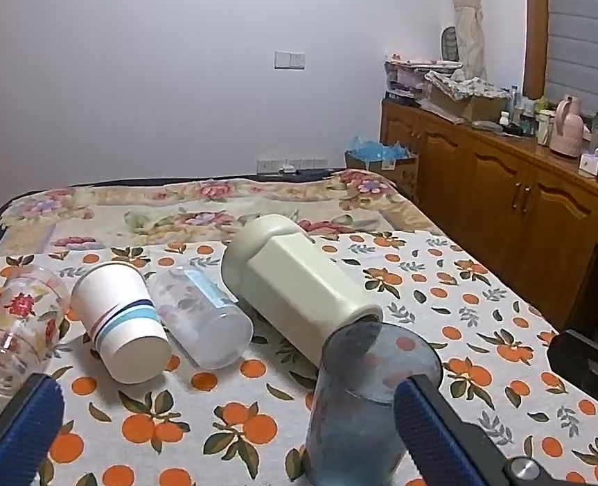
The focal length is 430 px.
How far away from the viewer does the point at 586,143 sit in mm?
1478

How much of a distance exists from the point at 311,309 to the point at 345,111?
229.0 cm

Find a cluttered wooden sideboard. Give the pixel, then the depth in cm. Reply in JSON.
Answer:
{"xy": [511, 174], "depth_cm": 158.9}

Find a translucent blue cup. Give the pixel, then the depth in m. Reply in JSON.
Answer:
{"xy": [362, 420], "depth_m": 0.198}

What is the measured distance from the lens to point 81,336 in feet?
1.12

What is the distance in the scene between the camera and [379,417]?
0.634 ft

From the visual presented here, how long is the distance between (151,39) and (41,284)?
199.9cm

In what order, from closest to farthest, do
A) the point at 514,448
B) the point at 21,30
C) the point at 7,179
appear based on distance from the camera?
the point at 514,448 < the point at 21,30 < the point at 7,179

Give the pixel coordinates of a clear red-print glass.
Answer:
[18, 330]

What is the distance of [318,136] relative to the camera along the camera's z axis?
2.46 metres

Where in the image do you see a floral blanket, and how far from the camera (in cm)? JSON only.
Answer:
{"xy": [205, 205], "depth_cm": 135.6}

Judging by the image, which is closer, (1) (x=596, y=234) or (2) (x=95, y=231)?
(2) (x=95, y=231)

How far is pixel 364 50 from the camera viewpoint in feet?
7.58

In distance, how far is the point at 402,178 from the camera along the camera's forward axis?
7.035ft

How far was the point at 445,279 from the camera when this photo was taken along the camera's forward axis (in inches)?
19.85

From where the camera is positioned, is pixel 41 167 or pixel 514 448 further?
pixel 41 167

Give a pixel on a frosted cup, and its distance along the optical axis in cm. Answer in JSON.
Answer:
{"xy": [201, 316], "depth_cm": 31.7}

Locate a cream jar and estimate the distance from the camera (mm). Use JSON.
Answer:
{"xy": [296, 292], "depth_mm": 334}

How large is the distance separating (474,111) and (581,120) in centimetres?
52.7

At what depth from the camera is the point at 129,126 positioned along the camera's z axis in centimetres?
207.1

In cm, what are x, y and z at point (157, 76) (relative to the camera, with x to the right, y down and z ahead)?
(-70.7, -87.5, 200.8)

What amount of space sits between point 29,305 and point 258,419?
201 millimetres

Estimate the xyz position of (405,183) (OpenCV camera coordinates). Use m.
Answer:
(0.555, -0.308, 2.154)
